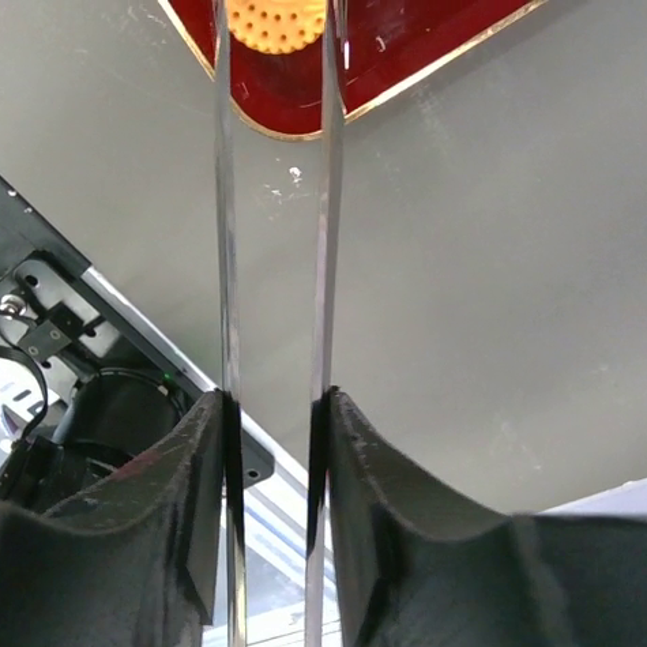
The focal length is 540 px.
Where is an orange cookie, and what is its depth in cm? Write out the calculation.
Pixel: (270, 26)
Edges: (230, 27), (323, 27)
Size in the image = 323 - 230 = 93 px
Actual size ≈ 3.4 cm
Depth = focal length · actual size / size in the image = 540 · 3.4 / 93 = 19.7 cm
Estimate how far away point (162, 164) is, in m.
0.243
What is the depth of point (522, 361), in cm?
29.6
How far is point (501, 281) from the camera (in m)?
0.267
